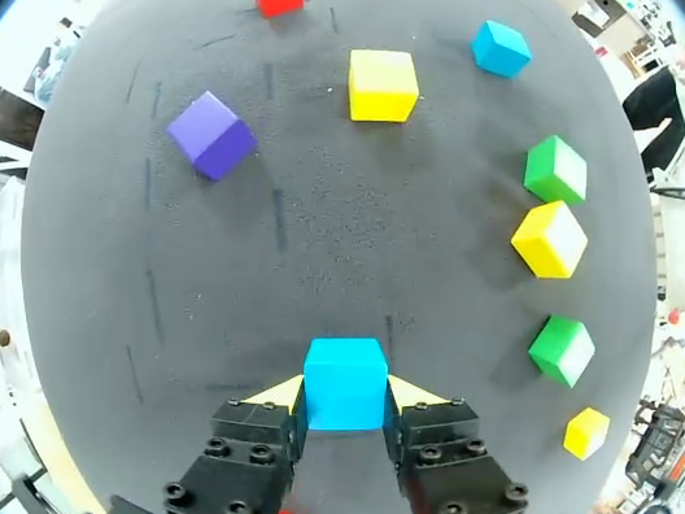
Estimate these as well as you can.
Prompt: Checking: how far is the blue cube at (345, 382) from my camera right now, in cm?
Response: ~9.3 cm.

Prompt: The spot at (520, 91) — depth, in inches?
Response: ~5.7 in.

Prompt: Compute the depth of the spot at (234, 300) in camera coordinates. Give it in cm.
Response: ~13.3 cm.

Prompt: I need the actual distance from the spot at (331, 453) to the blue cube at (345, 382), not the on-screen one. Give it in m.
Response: ~0.079 m.

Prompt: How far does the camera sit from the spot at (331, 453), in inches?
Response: ~5.1 in.

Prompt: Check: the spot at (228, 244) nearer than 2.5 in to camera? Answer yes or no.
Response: No.

